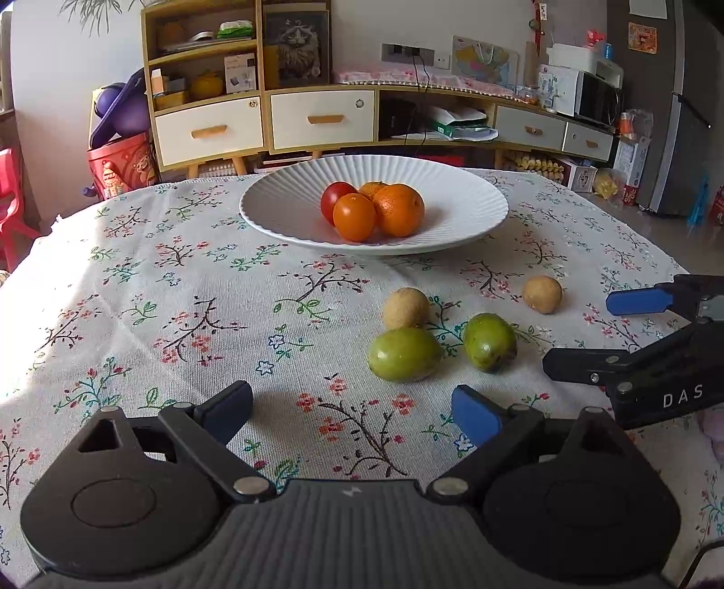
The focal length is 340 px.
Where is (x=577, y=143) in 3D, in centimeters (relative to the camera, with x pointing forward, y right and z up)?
(129.3, 115.9, 85.5)

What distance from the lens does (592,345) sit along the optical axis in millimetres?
176

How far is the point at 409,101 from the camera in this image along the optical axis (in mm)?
1104

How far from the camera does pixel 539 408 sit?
5.54 inches

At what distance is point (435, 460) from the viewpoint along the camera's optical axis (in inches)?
4.99

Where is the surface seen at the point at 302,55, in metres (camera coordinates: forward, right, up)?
(1.014, -0.191, 0.976)

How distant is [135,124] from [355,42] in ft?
2.96

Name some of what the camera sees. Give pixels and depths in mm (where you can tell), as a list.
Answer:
- grey fridge (679,113)
- orange tomato (354,216): 229 mm
- red tomato (335,197): 251 mm
- floral tablecloth (159,326): 181 mm
- white ribbed bowl (281,213): 251 mm
- red bucket (120,166): 863 mm

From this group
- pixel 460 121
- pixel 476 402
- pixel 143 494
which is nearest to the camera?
pixel 143 494

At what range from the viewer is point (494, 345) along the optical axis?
148 mm

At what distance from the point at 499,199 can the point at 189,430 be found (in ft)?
0.83

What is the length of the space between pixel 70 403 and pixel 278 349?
0.420ft

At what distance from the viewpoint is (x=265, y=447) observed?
0.13 meters

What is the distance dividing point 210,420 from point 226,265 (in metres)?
0.15

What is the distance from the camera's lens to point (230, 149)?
0.98 metres

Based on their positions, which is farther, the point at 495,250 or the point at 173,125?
the point at 173,125

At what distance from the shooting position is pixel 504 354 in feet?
0.48

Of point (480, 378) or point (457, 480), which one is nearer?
point (457, 480)
